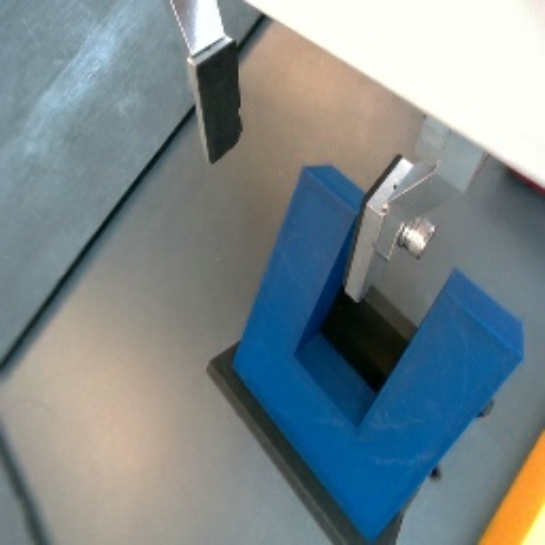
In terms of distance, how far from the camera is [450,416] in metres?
0.13

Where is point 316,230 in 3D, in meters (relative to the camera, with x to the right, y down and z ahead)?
(0.022, -0.014, 0.151)

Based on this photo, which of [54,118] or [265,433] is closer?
[265,433]

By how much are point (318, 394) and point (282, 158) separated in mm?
152

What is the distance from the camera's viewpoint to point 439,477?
18.8 cm

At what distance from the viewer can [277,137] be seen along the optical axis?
271mm

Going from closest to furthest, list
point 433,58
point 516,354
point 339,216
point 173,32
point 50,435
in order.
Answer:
point 433,58
point 516,354
point 339,216
point 50,435
point 173,32

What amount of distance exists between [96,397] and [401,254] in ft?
0.77

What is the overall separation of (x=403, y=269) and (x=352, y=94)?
0.12 m

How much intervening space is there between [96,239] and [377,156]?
0.24 m

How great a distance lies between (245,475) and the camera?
0.21 m

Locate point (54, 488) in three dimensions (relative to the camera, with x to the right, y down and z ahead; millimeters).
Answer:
(-152, 116, 235)

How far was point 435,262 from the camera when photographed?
21.9cm

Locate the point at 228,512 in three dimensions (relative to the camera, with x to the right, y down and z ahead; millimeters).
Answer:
(-24, 113, 207)

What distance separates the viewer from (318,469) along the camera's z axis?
0.17 metres

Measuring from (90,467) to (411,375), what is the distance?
22.1 centimetres

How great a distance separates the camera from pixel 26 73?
247mm

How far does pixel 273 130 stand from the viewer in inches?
10.77

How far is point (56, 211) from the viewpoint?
0.867ft

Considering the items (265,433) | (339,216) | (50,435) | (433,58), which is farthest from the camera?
(50,435)

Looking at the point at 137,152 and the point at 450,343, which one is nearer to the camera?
the point at 450,343

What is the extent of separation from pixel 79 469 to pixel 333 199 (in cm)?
22.6

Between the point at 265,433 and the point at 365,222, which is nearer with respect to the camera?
the point at 365,222
